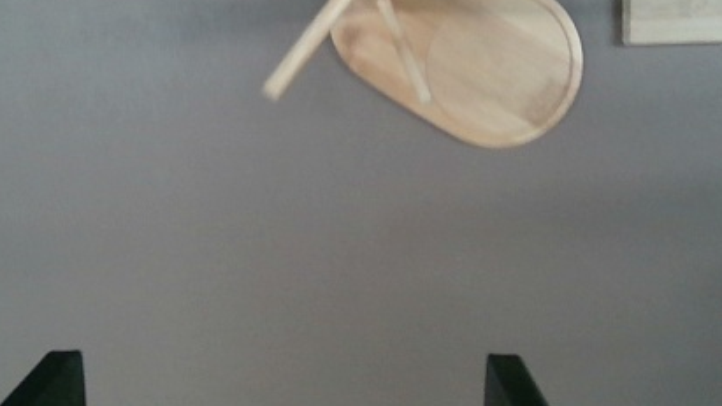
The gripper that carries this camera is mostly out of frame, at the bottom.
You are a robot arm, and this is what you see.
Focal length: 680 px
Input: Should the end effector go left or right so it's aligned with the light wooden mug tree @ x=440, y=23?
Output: right
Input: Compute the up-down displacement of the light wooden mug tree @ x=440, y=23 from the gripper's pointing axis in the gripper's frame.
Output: up: 12 cm
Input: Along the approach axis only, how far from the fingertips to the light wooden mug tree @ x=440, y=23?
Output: 41 cm
